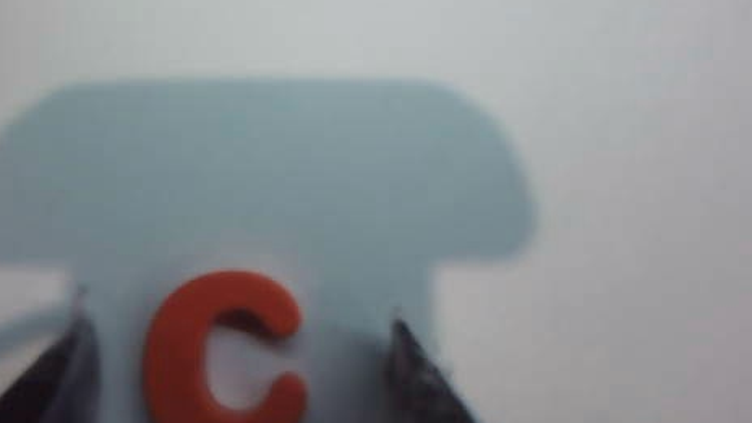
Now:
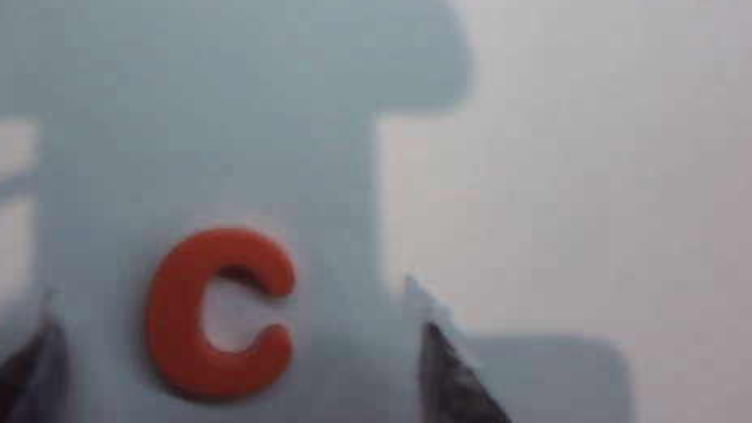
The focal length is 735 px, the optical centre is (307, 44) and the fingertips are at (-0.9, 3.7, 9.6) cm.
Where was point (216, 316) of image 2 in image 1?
[221, 369]
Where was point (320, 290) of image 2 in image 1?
[327, 323]
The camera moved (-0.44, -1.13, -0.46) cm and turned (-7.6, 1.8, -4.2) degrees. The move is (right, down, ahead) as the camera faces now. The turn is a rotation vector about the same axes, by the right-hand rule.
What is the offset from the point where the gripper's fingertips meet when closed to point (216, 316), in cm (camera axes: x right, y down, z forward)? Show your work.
Match in image 1: (221, 369)
Lens distortion: small
With the camera's turn undone = (221, 369) rotated by (7.6, -1.8, 4.2) degrees = (183, 252)
Parallax in y = 252 − 316 = -64 px
Pixels from centre = 252 − 44 = 208 px
Depth = (focal length × move down − pixels from centre × move ahead) ÷ parallax = (735 × (-1.13) − 208 × (-0.46)) ÷ (-64) = (-830.55 − (-95.68)) ÷ (-64) = -734.87 ÷ (-64) = 11.5 cm
Right of the camera = (x − centre x) × depth ÷ focal length = (216 − 307) × 11.5 ÷ 735 = -1.4 cm
Down from the camera = (y − centre y) × depth ÷ focal length = (316 − 44) × 11.5 ÷ 735 = 4.3 cm
From the fingertips = (right, down, depth) − fingertips = (-1.4, 4.3, 11.5) − (-0.9, 3.7, 9.6) = (-0.5, 0.6, 1.9) cm
Between the fingers? maybe
